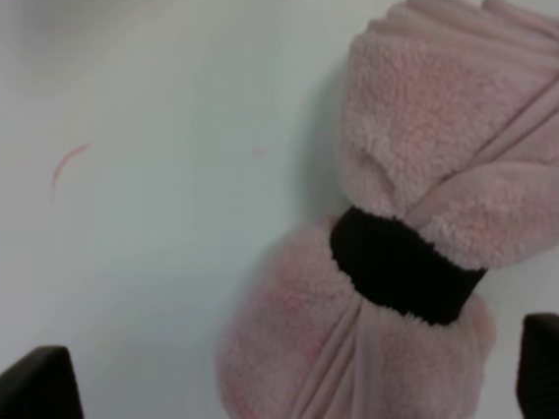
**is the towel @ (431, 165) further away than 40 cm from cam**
no

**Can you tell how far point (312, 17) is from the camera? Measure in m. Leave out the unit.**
0.258

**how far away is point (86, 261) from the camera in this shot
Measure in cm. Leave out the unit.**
33.0

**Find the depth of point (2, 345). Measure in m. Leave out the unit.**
0.365

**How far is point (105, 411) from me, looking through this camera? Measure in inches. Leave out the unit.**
14.2

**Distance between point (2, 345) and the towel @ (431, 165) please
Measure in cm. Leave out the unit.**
29.7

